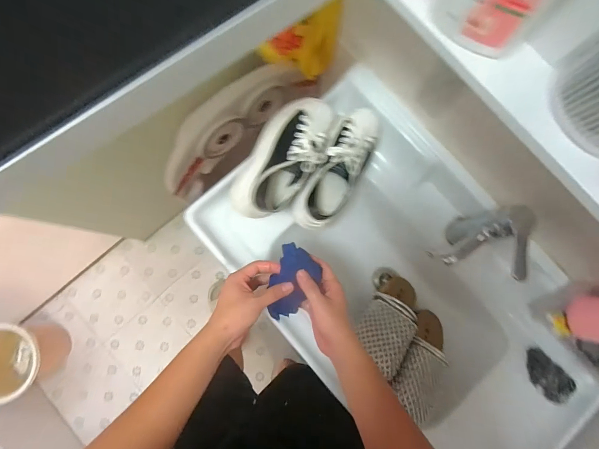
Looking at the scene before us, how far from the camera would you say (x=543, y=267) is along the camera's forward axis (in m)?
0.612

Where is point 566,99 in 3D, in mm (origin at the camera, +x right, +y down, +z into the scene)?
(262, -123, 312)

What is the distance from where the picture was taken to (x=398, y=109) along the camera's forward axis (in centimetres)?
64.8

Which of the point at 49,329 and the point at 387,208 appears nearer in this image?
the point at 387,208

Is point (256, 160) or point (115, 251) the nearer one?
point (256, 160)

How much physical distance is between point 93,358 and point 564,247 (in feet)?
5.340

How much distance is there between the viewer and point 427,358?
63.6 cm

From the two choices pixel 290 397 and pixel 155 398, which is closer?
pixel 155 398

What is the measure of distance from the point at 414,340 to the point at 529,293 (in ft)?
0.805

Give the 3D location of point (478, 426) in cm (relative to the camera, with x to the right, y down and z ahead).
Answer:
(35.6, 40.0, 63.2)

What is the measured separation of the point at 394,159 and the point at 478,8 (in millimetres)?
440

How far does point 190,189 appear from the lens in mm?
829

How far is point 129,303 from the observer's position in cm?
138.4

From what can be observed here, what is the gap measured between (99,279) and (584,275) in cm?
160.6

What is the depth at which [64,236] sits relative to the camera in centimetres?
176.1

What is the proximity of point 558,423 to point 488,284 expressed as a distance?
10.81 inches

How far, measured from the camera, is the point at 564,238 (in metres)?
0.524

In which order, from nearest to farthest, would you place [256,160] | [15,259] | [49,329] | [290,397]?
1. [256,160]
2. [290,397]
3. [49,329]
4. [15,259]

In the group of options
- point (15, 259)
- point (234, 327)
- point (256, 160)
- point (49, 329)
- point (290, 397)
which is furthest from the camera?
point (15, 259)

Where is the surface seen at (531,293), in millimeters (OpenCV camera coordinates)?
(462, 137, 636)

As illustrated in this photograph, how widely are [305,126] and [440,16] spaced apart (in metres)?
0.283

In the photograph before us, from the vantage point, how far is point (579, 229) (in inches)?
18.54

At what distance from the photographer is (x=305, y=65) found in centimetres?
70.3
